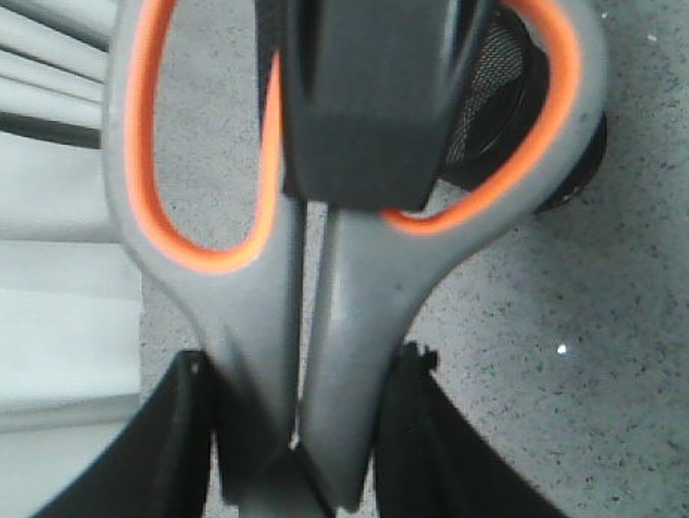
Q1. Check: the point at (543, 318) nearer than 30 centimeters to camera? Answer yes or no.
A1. no

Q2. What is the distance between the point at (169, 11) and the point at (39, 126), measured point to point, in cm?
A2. 59.1 centimeters

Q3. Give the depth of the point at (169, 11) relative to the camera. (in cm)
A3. 10.1 centimeters

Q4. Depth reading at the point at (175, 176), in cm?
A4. 62.0 centimeters

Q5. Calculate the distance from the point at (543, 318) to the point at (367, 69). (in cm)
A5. 32.9 centimeters

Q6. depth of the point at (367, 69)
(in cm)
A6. 9.1 centimeters

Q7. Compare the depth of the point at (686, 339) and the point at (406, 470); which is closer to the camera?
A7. the point at (406, 470)

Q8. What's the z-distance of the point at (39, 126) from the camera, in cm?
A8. 63.2 centimeters

